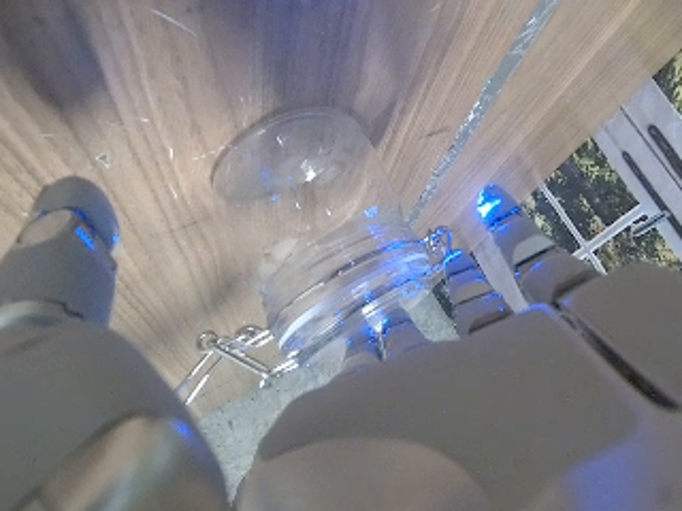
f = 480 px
Query: How far from the camera would you say the point at <233, 71> is (centimetres)? Return JSON.
Result: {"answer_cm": 17.0}
Query: Farther one, the point at <226, 45> or the point at <156, 169>? Return JSON.
Result: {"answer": "point at <156, 169>"}
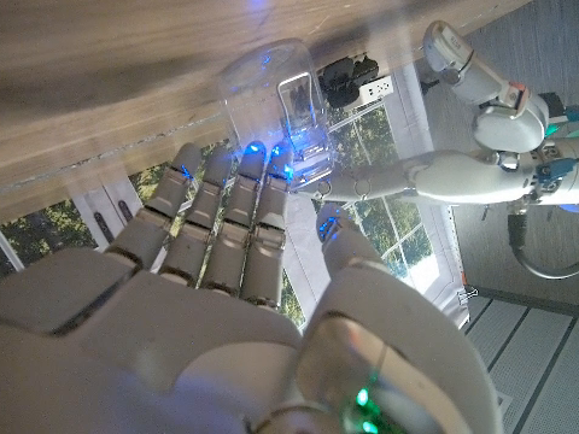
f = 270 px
Query: How far from the camera would you say the jar located at <270, 98> is (centimetres)? Return JSON.
Result: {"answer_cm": 19.0}
Query: Farther one, the point at <405, 191> or the point at <520, 217>? Return JSON.
Result: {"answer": "point at <520, 217>"}
